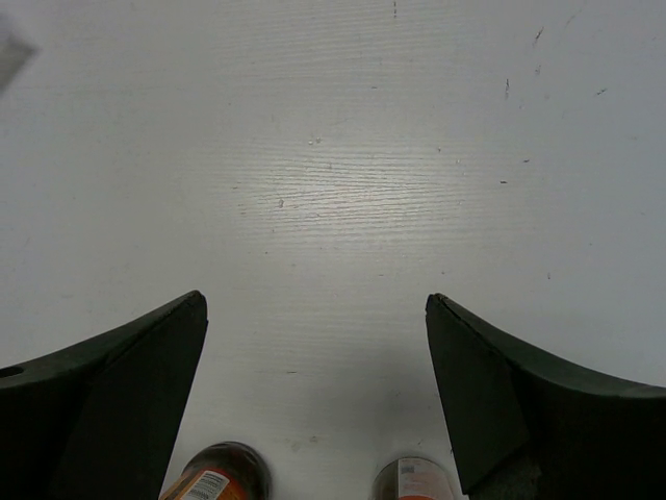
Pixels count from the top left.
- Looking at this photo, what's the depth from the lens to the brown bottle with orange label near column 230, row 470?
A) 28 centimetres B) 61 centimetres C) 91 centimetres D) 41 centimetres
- A) 28 centimetres
